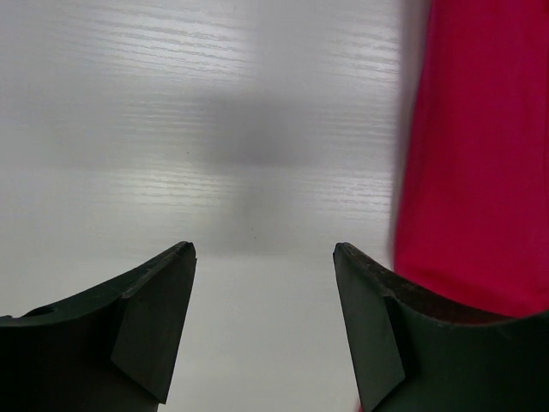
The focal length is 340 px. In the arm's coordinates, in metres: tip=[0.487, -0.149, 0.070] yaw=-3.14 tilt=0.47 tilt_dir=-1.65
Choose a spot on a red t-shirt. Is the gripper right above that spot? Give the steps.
Red t-shirt: pixel (472, 154)
Spot straight below the gripper: (263, 203)
Error right in the image ≈ 0.110 m
Error up in the image ≈ 0.031 m
Image right, in the arm's axes = (cos(yaw), sin(yaw)) = (cos(-3.14), sin(-3.14)) = (-1.000, -0.002)
Image up, in the arm's axes = (-sin(yaw), cos(yaw)) = (0.002, -1.000)
Move = error right × image right + error up × image up = 0.110 × (-1.000, -0.002) + 0.031 × (0.002, -1.000) = (-0.110, -0.031) m
New position = tip + move = (0.487, -0.149) + (-0.110, -0.031) = (0.377, -0.180) m
Distance to move = √((-0.110)² + (-0.031)²) = 0.114 m
Lined up (within 0.02 m)? 0.114 ≥ 0.02, so no
